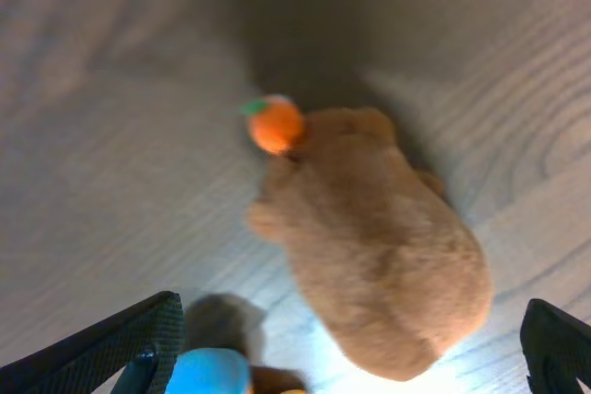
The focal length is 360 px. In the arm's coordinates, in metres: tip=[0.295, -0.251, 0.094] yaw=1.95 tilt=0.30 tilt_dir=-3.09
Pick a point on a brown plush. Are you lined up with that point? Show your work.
Brown plush: pixel (390, 269)
Where the gripper would land: (339, 288)
Error right in the picture ≈ 0.016 m
Error up in the picture ≈ 0.007 m
Picture right, in the arm's axes = (cos(yaw), sin(yaw)) = (cos(1.95), sin(1.95)) = (-0.370, 0.929)
Picture up, in the arm's axes = (-sin(yaw), cos(yaw)) = (-0.929, -0.370)
Move = error right · picture right + error up · picture up = 0.016 · (-0.370, 0.929) + 0.007 · (-0.929, -0.370) = (-0.012, 0.012) m
New position = tip + move = (0.295, -0.251) + (-0.012, 0.012) = (0.283, -0.239) m
Distance to move = √((-0.012)² + 0.012²) = 0.017 m
Lined up (within 0.02 m)? 0.017 < 0.02, so yes
